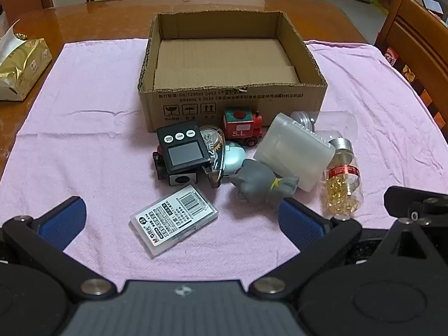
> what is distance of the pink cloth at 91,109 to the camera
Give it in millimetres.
Along the camera's viewing axis, the pink cloth at 91,109 is 463 millimetres out.
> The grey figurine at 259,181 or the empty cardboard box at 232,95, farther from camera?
Of the pair the grey figurine at 259,181 and the empty cardboard box at 232,95, the one farther out is the empty cardboard box.
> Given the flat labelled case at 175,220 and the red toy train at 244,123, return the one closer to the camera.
Measured from the camera, the closer of the flat labelled case at 175,220 and the red toy train at 244,123 is the flat labelled case.
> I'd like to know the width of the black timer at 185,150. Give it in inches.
A gripper closing on the black timer at 185,150 needs an opening of about 2.1 inches.
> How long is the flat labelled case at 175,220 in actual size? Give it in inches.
The actual length of the flat labelled case at 175,220 is close to 3.5 inches.
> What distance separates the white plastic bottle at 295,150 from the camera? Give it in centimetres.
Seen from the camera, the white plastic bottle at 295,150 lies at a depth of 32.5 centimetres.
